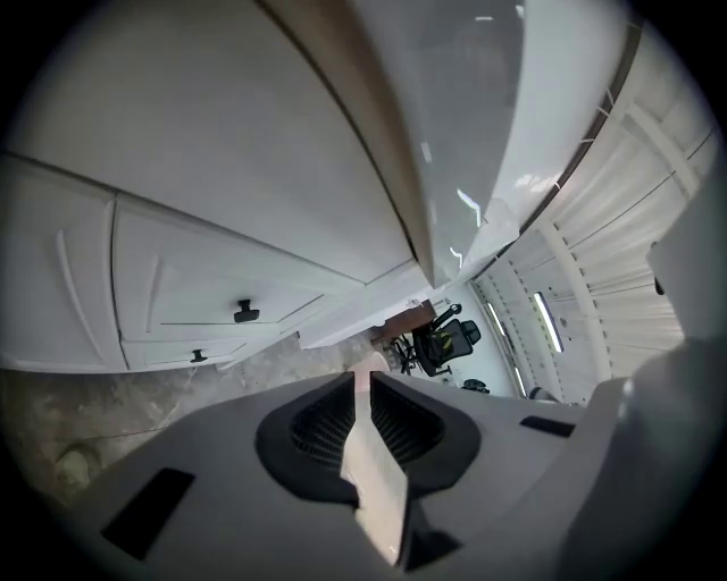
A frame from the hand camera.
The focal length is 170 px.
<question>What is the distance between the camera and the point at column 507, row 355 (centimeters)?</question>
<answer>It's about 458.3 cm away.</answer>
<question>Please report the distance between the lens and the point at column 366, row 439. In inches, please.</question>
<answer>Its depth is about 38.6 in.</answer>
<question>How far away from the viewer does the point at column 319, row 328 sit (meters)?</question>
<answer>Roughly 0.906 m from the viewpoint.</answer>
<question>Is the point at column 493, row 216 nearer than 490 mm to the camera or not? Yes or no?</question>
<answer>No.</answer>
